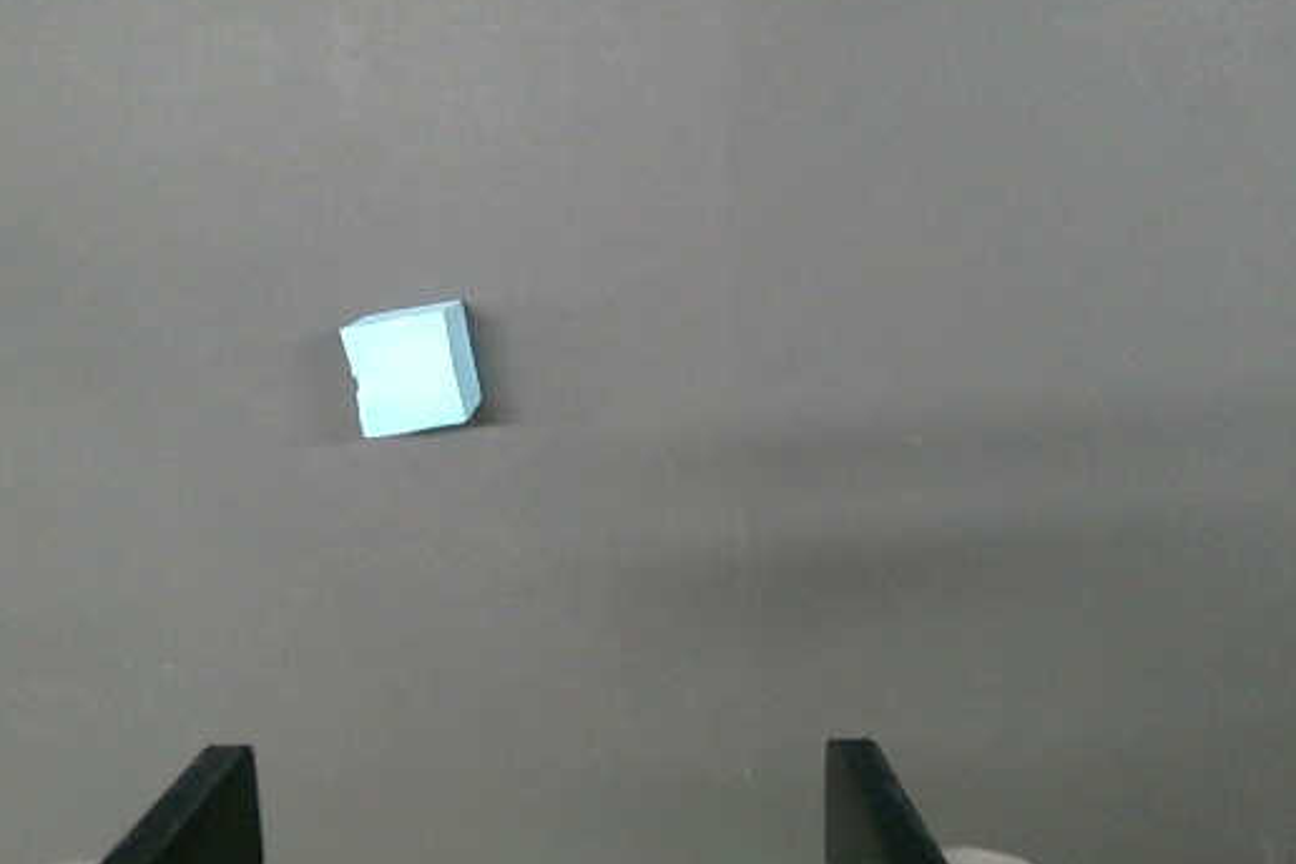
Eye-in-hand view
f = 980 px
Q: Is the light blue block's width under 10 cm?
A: yes
